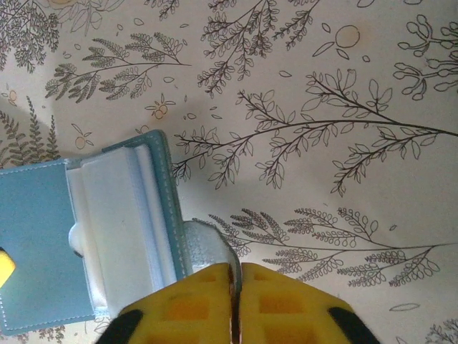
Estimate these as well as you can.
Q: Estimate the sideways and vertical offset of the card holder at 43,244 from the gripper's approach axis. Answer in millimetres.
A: left by 118, down by 42
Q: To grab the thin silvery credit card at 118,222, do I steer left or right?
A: left
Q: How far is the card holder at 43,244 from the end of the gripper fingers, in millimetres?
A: 143
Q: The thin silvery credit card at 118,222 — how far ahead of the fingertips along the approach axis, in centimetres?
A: 4.4
